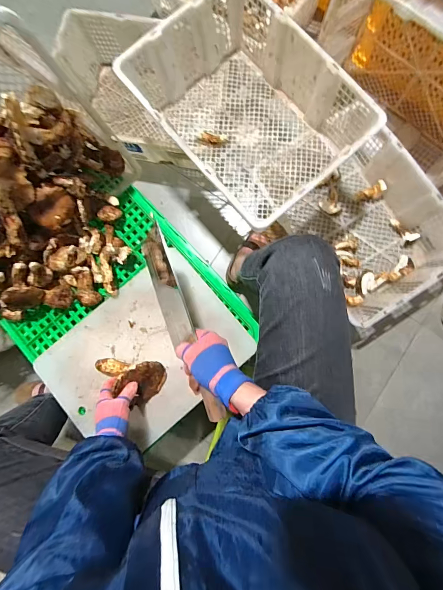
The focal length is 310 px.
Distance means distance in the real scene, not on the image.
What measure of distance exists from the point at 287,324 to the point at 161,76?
0.66m

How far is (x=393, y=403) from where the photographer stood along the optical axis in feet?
2.76

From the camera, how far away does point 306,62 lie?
2.088 ft

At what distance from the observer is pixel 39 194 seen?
23.25 inches

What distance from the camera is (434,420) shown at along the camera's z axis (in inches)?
32.03

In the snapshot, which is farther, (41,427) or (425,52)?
(425,52)

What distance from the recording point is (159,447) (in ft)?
2.83

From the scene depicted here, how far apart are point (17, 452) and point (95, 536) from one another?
213 millimetres

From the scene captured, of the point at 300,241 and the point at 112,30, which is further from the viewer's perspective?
the point at 112,30

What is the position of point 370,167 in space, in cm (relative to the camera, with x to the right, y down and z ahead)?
(42.8, -36.7, 84.5)

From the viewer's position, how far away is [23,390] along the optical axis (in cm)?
89.6

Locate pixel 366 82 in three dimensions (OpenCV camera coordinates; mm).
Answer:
(449, -659, 896)

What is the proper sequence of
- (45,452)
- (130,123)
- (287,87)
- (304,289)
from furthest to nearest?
(130,123) → (287,87) → (45,452) → (304,289)

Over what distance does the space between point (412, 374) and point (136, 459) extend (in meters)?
0.73

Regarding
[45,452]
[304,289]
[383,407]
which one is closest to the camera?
[304,289]

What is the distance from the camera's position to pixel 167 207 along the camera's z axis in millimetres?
933

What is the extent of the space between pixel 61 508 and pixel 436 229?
95.0cm

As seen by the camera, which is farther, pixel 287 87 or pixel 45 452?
pixel 287 87

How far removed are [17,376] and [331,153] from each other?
3.495 ft

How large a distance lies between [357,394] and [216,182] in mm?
685

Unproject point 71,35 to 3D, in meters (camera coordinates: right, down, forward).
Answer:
(-0.414, -0.730, 0.862)

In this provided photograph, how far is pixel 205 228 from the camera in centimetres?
93.6

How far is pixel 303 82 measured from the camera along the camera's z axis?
2.262 ft
